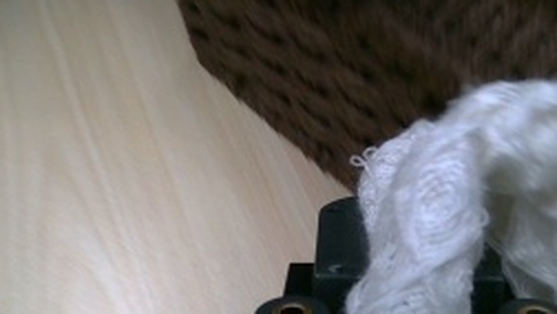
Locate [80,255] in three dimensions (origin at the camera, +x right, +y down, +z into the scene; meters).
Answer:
(-0.063, 0.032, 0.160)

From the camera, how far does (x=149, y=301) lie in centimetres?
14.9

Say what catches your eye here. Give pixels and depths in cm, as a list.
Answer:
- white cloth (538, 211): 7.8 cm

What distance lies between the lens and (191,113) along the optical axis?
0.629ft

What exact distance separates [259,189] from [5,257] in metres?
0.083

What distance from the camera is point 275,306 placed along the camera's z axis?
0.074 meters

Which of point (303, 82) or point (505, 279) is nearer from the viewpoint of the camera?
point (505, 279)

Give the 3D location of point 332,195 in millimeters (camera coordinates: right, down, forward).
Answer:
(19, 14, 166)

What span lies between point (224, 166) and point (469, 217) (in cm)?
11.9

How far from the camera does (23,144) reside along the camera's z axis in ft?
0.618

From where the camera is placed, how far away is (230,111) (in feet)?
0.629

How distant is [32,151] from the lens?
18.6 cm

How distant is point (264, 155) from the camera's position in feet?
0.584

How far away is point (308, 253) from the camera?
0.506 ft

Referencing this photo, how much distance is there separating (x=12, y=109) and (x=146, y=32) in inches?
2.42

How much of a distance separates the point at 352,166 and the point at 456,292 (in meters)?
0.093

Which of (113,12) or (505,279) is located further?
(113,12)

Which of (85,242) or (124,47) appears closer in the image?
(85,242)
